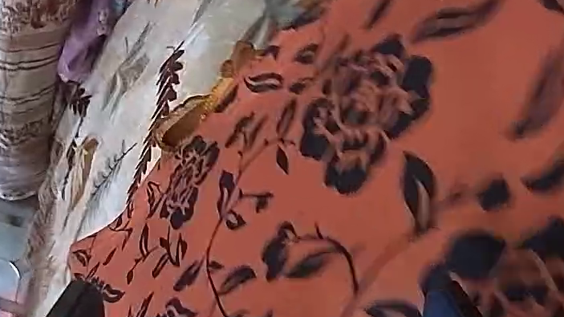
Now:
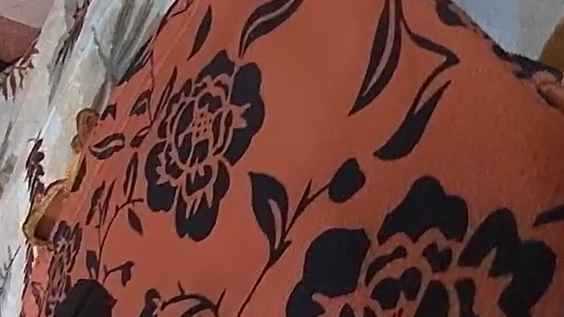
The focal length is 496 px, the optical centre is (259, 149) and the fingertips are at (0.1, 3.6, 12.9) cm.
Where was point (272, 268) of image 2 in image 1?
[414, 240]
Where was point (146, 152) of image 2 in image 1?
[306, 102]
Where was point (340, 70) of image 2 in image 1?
[503, 97]
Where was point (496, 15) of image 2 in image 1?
out of view
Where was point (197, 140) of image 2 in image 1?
[361, 107]
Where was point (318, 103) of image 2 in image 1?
[479, 117]
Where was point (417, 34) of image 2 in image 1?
out of view
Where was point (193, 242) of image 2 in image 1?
[339, 195]
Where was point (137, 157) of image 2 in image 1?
[296, 103]
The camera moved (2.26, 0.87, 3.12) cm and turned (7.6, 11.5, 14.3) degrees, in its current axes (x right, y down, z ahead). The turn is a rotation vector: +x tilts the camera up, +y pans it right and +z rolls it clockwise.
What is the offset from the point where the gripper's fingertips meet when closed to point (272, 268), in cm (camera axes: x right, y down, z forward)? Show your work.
Match in image 1: (414, 240)
Lens distortion: too large to triangulate
Depth ~ 13.5 cm
Right of the camera = (x - centre x) * depth / focal length = (272 - 259) * 13.5 / 496 = 0.4 cm
Down from the camera = (y - centre y) * depth / focal length = (268 - 149) * 13.5 / 496 = 3.2 cm
Offset = (right, down, depth) - fingertips = (0.4, 3.2, 13.5) - (0.1, 3.6, 12.9) = (0.3, -0.4, 0.6) cm
Between the fingers? maybe
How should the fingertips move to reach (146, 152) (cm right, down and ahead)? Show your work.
Match in image 1: (306, 102)
Lens distortion: small
Corrected for the turn = (306, 102) rotated by (-7.6, -11.5, -14.3) degrees = (202, 170)
Parallax in x = 202 - 146 = 56 px
Pixels from centre = 202 - 259 = -57 px
Depth = (focal length * move right - pixels from centre * move ahead) / parallax = (496 * 2.26 - (-57) * 3.12) / 56 = (1120.96 - (-177.84)) / 56 = 1298.8 / 56 = 23.2 cm
Right of the camera = (x - centre x) * depth / focal length = (146 - 259) * 23.2 / 496 = -5.3 cm
Down from the camera = (y - centre y) * depth / focal length = (152 - 149) * 23.2 / 496 = 0.1 cm
Offset = (right, down, depth) - fingertips = (-5.3, 0.1, 23.2) - (0.1, 3.6, 12.9) = (-5.4, -3.5, 10.3) cm
Between the fingers? no
